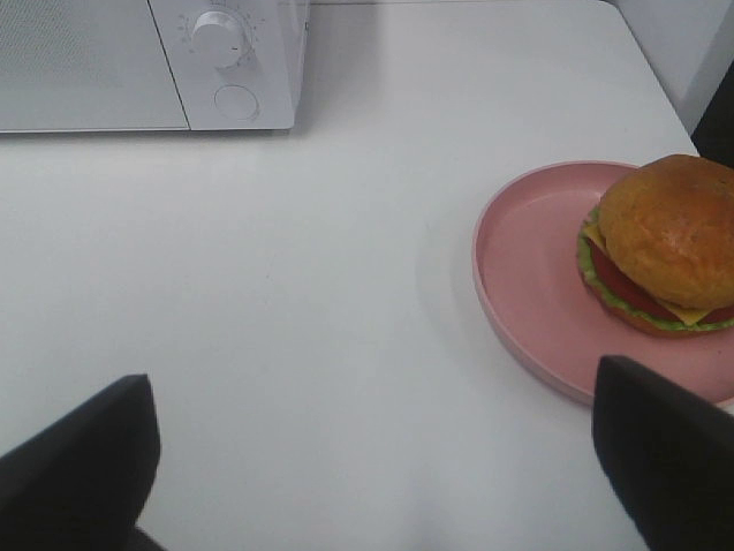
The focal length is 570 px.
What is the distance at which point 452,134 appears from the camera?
521 millimetres

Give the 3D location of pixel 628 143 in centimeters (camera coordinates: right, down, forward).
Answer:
(23.1, -11.7, 51.0)

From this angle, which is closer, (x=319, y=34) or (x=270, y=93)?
(x=270, y=93)

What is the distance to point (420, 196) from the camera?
0.476 m

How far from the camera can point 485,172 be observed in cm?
49.2

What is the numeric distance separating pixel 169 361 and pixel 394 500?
17.2 cm

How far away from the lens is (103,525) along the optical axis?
99mm

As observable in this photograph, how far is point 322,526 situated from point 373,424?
0.211 feet

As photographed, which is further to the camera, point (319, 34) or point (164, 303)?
point (319, 34)

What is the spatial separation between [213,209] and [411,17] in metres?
0.336

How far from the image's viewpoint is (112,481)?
0.102 metres

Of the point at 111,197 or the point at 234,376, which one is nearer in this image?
the point at 234,376

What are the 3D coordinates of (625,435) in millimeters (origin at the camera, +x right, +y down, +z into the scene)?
(48, 30, 110)

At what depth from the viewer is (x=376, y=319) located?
406 mm

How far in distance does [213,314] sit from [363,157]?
0.193m

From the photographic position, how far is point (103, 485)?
99mm

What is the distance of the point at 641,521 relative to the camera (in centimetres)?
10.7

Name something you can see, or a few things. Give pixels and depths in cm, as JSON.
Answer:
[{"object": "tan domed bun", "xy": [666, 241], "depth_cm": 33.4}]
